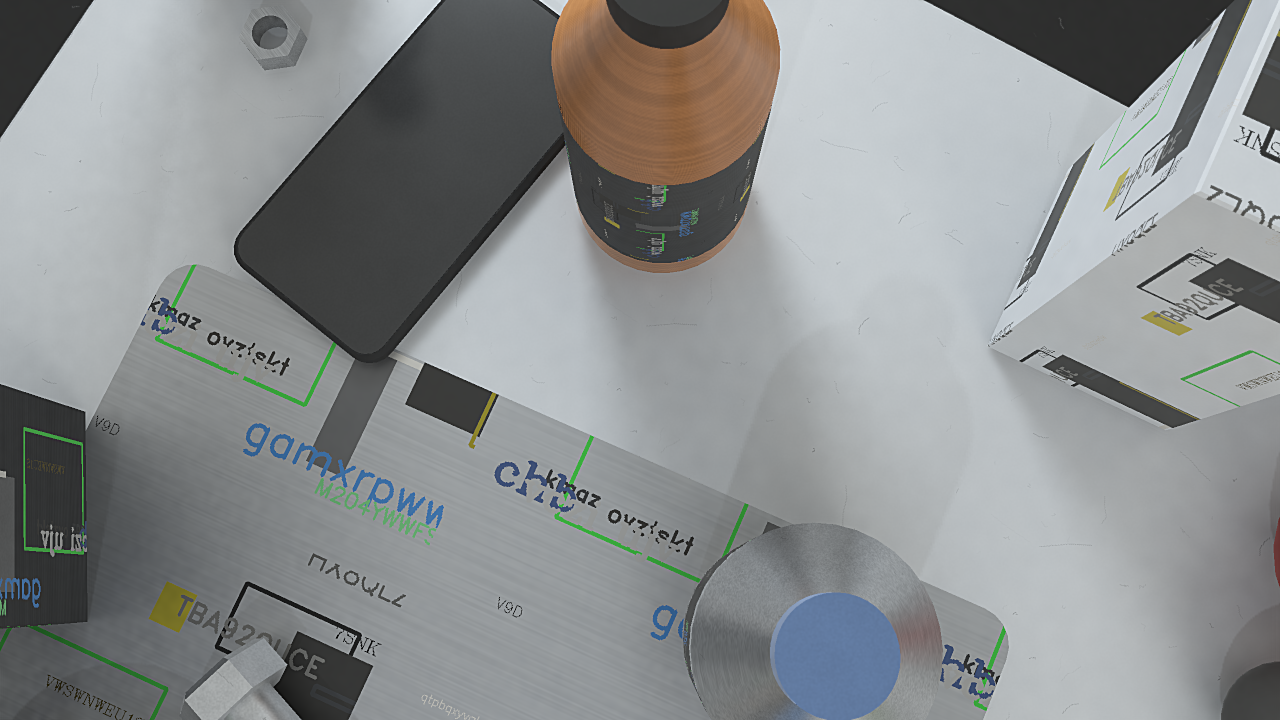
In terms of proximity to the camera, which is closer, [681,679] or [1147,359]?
[1147,359]

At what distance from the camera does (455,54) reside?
488mm

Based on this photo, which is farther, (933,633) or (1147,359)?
(1147,359)

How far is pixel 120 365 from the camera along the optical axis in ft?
1.57

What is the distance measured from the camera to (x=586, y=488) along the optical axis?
1.541ft

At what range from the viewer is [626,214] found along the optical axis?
0.42 metres

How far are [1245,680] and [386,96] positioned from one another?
0.35 meters

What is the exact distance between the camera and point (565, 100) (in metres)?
0.36

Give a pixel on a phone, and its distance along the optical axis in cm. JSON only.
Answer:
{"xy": [412, 175], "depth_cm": 48.0}

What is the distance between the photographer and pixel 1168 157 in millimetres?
337

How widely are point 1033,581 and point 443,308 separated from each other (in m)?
0.22

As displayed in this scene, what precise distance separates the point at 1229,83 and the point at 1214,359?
100 mm

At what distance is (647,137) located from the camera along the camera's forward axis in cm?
35.4

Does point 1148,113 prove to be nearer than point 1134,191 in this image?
No

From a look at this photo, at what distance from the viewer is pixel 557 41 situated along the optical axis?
36.4cm

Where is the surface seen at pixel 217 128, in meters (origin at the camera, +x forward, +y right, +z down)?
(0.493, -0.152, -0.083)

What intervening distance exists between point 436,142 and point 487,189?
0.03 meters

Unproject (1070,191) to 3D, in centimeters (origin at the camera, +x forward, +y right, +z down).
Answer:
(45.9, 14.4, -5.6)
